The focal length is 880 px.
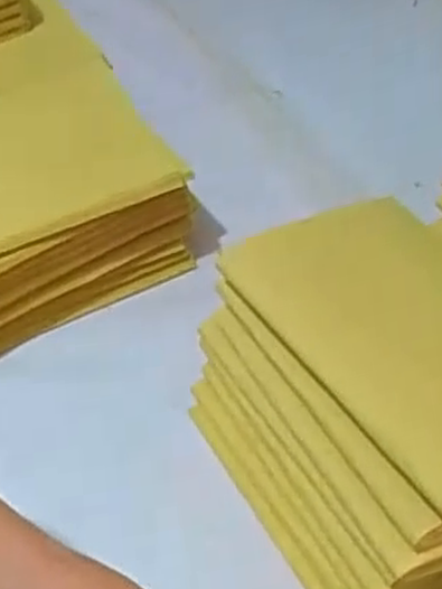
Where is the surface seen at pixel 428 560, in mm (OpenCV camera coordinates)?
(81, 103, 337)

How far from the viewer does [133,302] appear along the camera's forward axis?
53.9cm

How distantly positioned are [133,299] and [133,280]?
1.2 cm

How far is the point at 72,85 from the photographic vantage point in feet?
1.884

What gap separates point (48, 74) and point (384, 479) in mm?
364

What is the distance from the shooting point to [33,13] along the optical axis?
0.604 m

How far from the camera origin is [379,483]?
346mm

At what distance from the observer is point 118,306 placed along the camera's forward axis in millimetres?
538

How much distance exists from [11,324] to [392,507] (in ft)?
0.841

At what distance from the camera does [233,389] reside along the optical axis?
43.7 cm

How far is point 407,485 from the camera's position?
1.105 feet

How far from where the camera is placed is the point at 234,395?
438 mm

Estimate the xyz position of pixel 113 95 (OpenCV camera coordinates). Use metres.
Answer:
(-0.069, -0.128, 0.568)

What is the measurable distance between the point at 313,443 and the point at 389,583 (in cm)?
6.7

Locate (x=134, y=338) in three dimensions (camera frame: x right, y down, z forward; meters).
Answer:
(-0.051, 0.027, 0.525)

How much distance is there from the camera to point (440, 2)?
716mm
